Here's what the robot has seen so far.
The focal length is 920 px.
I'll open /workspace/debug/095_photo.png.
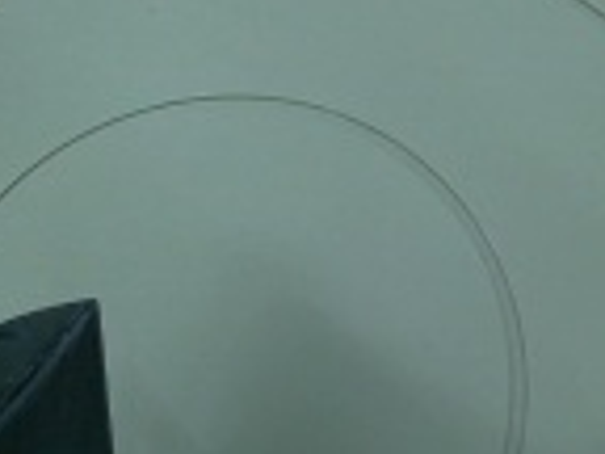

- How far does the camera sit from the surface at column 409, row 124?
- 0.124 m
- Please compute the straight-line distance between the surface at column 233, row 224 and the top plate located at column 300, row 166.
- 0.011 m
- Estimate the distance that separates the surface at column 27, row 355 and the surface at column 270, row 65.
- 0.055 m
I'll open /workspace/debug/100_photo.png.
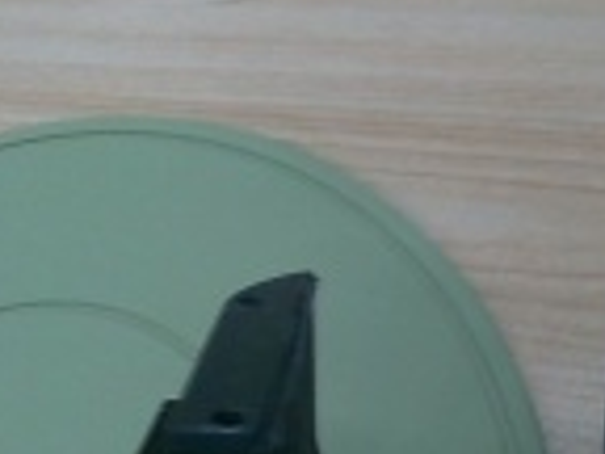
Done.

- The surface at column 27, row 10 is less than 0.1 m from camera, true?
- no
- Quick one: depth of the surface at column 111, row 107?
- 0.181 m
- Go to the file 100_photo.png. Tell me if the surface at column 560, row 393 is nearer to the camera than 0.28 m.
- yes
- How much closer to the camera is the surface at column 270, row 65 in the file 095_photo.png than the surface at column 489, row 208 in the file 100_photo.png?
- 0.029 m
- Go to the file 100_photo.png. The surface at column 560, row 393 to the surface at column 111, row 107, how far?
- 0.101 m
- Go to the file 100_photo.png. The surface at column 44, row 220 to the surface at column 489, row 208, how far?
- 0.078 m
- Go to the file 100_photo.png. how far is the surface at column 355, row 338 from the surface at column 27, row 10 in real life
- 0.108 m
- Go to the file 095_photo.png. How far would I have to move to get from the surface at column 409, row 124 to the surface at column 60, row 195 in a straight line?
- 0.047 m
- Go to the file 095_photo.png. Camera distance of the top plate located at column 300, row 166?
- 0.113 m
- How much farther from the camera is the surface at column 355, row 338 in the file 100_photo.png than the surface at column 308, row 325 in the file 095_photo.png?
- 0.038 m
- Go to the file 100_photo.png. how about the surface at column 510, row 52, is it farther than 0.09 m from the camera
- yes
